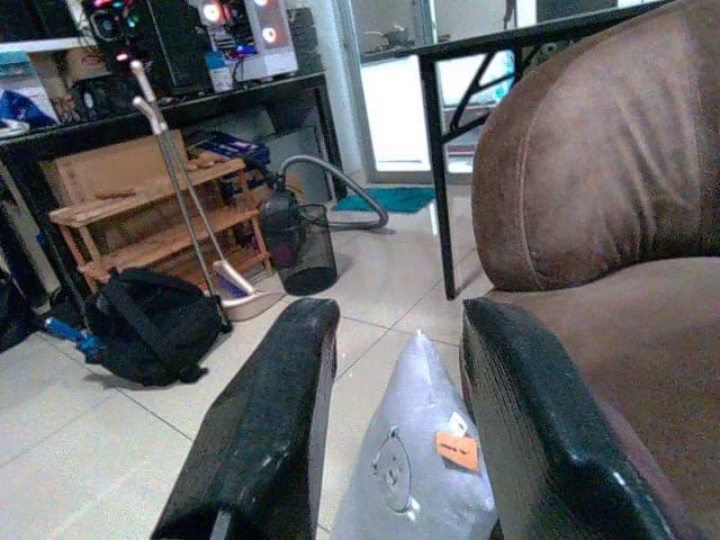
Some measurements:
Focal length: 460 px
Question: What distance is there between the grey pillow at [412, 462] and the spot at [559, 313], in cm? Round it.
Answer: 25

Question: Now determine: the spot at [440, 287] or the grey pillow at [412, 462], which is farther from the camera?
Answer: spot at [440, 287]

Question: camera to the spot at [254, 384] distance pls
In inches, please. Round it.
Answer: 3

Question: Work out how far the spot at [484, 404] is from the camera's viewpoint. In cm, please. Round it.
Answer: 8

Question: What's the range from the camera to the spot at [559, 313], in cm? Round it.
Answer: 56

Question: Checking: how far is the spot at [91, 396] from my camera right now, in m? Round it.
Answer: 1.19

